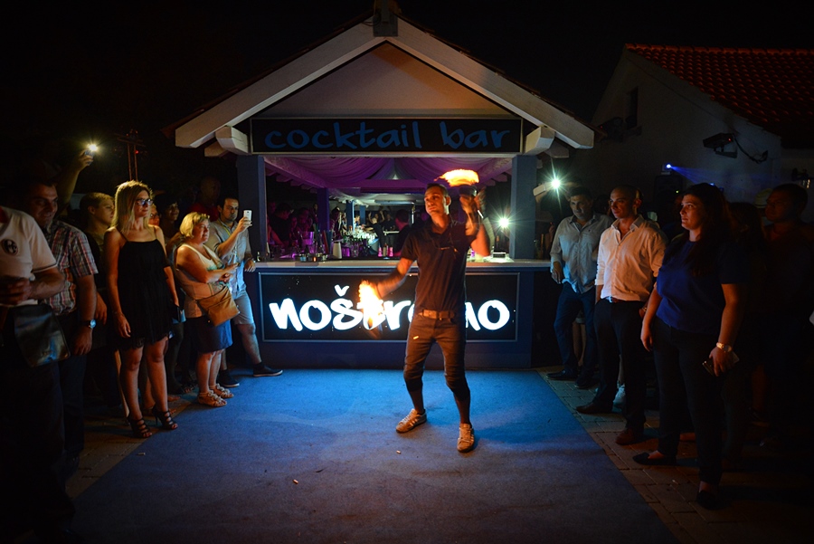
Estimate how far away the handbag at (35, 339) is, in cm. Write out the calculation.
Edges: (31, 304), (46, 364)
True size ~ 29.0 cm
Size in pixels = sqrt((46 - 31)**2 + (364 - 304)**2) = 62 px
Focal length ~ 380 px
Distance from the camera = focal length * true size / size in pixels = 380 * 29.0 / 62 = 177.7 cm
